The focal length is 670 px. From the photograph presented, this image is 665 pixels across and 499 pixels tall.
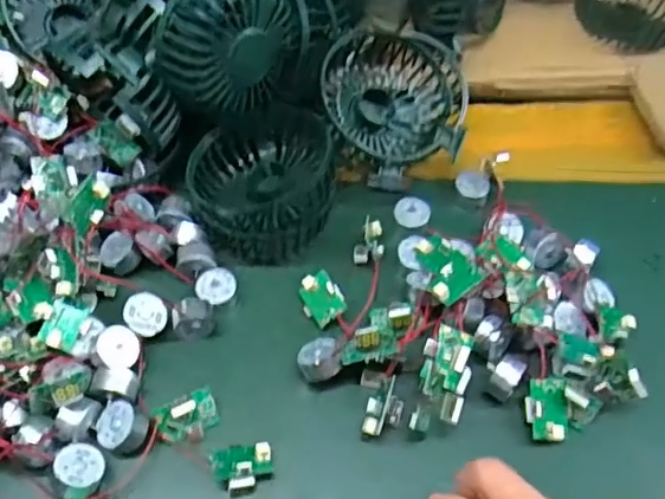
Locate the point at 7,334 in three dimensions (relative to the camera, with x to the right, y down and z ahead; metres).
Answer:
(-0.175, 0.046, 0.360)

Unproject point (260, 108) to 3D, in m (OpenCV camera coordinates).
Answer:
(-0.046, -0.090, 0.427)

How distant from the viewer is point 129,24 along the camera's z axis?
39.7 centimetres

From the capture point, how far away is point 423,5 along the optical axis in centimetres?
47.2

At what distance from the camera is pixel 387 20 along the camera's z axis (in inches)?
18.60

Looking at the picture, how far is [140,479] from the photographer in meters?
0.336

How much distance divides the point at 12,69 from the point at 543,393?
0.371 m

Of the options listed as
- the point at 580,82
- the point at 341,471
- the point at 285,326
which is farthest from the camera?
the point at 580,82

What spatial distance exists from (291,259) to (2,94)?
0.203m

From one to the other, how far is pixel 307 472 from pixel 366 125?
0.225m

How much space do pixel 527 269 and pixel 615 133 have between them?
188 millimetres

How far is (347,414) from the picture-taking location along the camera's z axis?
36.0cm

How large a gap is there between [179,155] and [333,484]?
0.222m

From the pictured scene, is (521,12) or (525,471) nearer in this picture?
(525,471)

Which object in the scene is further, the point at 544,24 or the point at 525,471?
the point at 544,24

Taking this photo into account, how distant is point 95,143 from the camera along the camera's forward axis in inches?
16.66

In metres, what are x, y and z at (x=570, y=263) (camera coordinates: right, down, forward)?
(0.146, 0.008, 0.409)

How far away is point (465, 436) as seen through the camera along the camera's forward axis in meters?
0.360

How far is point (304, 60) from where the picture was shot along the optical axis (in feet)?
1.379

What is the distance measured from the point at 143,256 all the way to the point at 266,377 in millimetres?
107

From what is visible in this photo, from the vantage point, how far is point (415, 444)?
1.158 ft

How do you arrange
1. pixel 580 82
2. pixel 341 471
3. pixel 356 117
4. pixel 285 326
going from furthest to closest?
pixel 580 82
pixel 356 117
pixel 285 326
pixel 341 471

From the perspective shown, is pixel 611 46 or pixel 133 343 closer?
pixel 133 343
